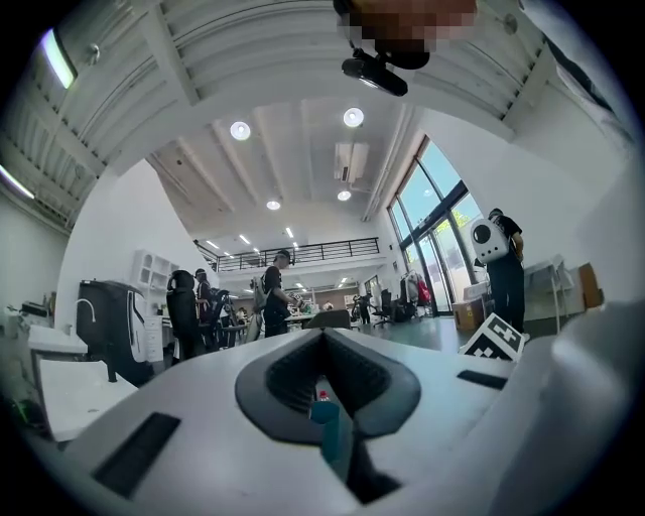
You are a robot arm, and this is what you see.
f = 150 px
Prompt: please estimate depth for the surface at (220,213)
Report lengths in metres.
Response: ~7.018 metres.

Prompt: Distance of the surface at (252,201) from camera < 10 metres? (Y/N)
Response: Y.

